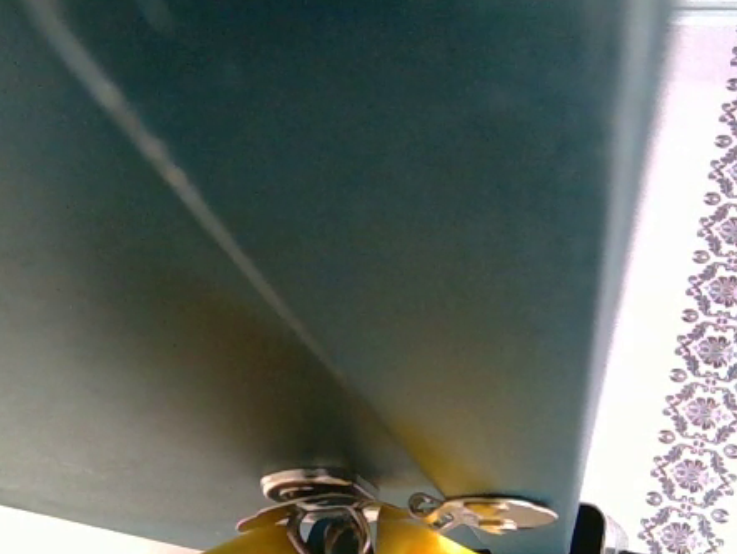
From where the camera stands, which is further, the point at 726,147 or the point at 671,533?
the point at 726,147

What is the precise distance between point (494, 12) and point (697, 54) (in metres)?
0.784

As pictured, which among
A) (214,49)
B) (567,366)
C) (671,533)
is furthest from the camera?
(671,533)

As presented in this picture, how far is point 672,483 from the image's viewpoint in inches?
24.40

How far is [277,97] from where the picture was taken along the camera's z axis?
38 millimetres

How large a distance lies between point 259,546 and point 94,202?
0.171 ft

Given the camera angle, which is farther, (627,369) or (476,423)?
(627,369)

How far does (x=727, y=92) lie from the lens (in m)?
0.691

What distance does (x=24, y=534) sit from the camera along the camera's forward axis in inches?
5.63

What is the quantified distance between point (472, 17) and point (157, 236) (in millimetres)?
28

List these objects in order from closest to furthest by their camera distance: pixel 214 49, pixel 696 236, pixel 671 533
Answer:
pixel 214 49, pixel 671 533, pixel 696 236

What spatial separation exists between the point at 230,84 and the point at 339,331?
26 mm

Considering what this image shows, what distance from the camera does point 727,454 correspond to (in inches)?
24.12

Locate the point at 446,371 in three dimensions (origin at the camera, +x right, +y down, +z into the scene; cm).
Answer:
(0.7, 0.9, 6.1)

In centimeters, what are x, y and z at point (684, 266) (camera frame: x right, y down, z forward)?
(31.1, -1.0, 66.5)

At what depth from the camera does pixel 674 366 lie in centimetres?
64.5

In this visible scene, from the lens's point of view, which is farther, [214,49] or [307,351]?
[307,351]

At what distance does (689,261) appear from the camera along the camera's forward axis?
665 millimetres

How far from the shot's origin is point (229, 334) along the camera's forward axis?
0.197 feet

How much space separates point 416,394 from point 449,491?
2.7 centimetres

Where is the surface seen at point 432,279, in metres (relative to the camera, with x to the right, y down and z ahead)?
(0.005, 0.000, 0.050)

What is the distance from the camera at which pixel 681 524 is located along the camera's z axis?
609mm

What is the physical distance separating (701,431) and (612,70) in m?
0.679
